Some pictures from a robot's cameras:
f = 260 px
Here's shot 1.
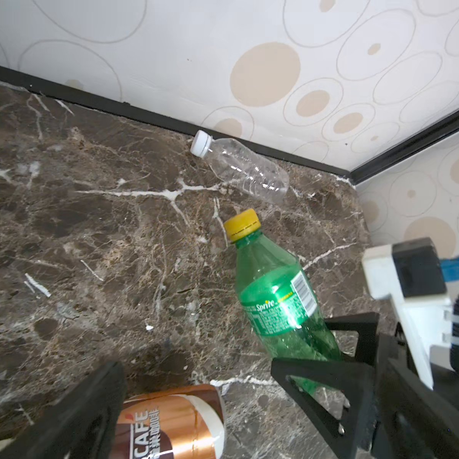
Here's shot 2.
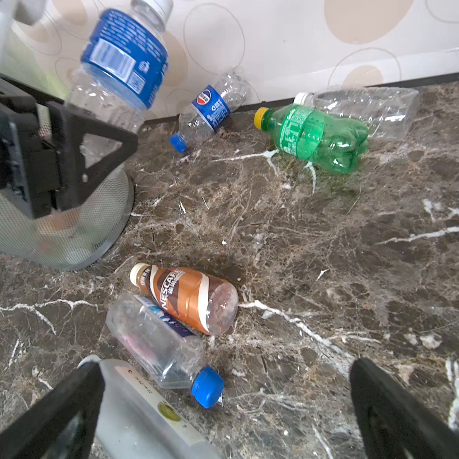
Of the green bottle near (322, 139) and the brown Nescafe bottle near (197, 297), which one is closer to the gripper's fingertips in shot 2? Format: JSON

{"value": "brown Nescafe bottle"}

